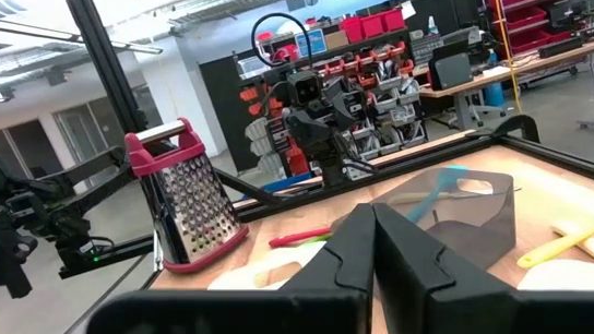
The grater wider than 300 mm? Answer: No.
Which way should someone move the grater so it appears centred left-to-right in the photo, with the camera unchanged? Answer: Right.
